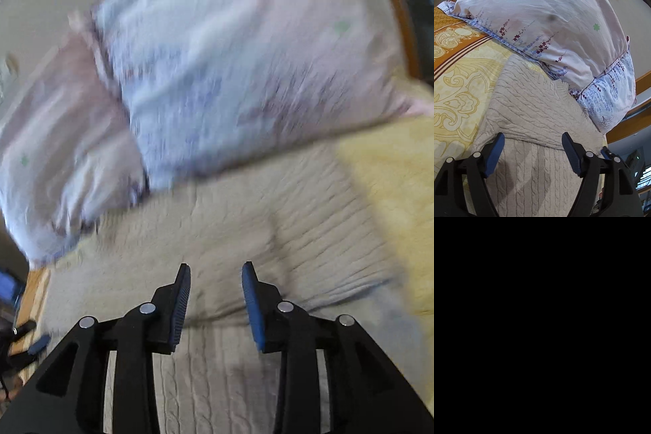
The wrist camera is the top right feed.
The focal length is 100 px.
Measure the straight-line distance from the blue floral pillow located at (609, 100) to point (560, 169). (in meters) Leave out the unit.
0.355

How far is point (491, 150) from the pink floral pillow located at (559, 36) (meters)? Leave out the unit.
0.253

what depth is point (490, 43) at
(in meters) Leave out the unit.
0.172

What's the distance from my viewpoint to the blue floral pillow located at (609, 100) (meters)? Leave out the unit.
0.369

If I'm looking through this camera, how far away is the pink floral pillow located at (559, 36) (meters)? Leave out the unit.
0.196

Does the ribbed collar located at (561, 86) appear closer to the camera than point (491, 150) in this picture? Write 1 for yes and 0 for no.
0

